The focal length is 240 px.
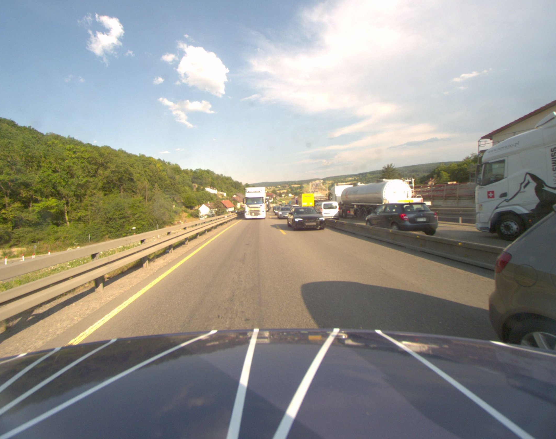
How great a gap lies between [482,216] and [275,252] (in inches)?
321

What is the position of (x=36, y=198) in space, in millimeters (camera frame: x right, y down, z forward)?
(-57960, -4896, 51472)

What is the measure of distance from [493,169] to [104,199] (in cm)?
7373

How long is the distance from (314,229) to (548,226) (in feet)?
45.0

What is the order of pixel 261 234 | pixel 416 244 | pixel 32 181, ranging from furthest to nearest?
pixel 32 181 → pixel 261 234 → pixel 416 244

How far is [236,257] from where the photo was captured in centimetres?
780

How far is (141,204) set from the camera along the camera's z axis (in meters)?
65.6

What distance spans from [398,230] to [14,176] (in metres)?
64.0

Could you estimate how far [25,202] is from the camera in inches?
1920

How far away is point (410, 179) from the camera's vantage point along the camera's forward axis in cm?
1741

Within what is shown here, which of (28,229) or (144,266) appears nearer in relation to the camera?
(144,266)

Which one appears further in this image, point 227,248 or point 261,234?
point 261,234

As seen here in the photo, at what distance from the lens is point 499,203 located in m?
9.19

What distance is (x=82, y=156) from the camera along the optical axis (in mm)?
61339

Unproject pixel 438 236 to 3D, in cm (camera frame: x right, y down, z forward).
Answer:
(653, 66, 1047)

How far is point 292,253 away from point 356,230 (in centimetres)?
497

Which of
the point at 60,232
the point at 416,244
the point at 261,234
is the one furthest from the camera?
the point at 60,232

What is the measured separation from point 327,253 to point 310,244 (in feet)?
5.77

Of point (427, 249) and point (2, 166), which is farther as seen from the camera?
point (2, 166)

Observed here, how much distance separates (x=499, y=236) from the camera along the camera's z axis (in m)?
2.37

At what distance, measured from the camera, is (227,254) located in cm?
824

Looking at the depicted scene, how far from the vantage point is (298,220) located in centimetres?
1449

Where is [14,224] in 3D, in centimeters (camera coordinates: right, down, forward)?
(-5399, 111, 4360)
